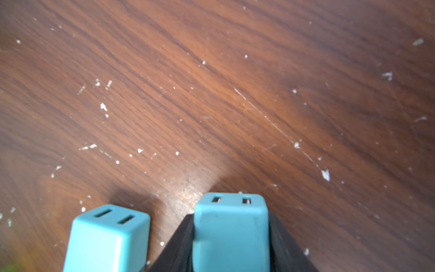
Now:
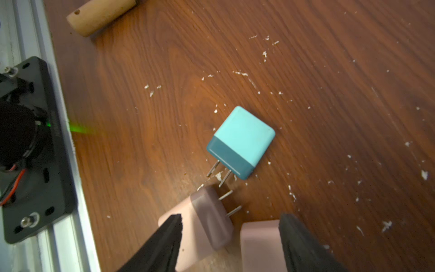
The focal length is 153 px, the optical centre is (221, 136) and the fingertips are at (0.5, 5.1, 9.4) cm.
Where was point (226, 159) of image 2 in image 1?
out of view
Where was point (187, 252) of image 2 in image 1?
out of view
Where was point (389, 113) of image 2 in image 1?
[266, 115]
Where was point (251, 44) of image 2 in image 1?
[83, 101]
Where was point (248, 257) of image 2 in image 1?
out of view
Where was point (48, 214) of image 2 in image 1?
out of view
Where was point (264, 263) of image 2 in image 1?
out of view
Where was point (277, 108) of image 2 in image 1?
[144, 172]
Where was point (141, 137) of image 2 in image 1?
out of view
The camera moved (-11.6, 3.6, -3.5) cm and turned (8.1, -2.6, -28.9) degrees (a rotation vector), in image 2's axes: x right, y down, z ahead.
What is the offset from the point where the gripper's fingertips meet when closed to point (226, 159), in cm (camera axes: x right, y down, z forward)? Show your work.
In image 1: out of view, so can't triangulate
Depth ≈ 11.8 cm
Right of the camera = (x − centre x) × depth ÷ focal length = (226 − 221) × 11.8 ÷ 153 = 0.4 cm
Down from the camera = (y − centre y) × depth ÷ focal length = (159 − 136) × 11.8 ÷ 153 = 1.8 cm
From the fingertips = (right, down, depth) − fingertips = (0.4, 1.8, 11.8) − (0.5, 5.1, 9.4) = (-0.1, -3.3, 2.4) cm
Would the fingertips close on that exact spot? no
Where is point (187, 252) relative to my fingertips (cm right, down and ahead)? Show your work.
In image 1: out of view, so can't triangulate
Depth ≈ 10.9 cm
Right of the camera ≈ -2.5 cm
Down from the camera ≈ 7.7 cm
From the fingertips = (right, down, depth) − fingertips = (-2.5, 7.7, 10.9) − (0.5, 5.1, 9.4) = (-3.0, 2.6, 1.5) cm
Would the fingertips close on that exact spot? no
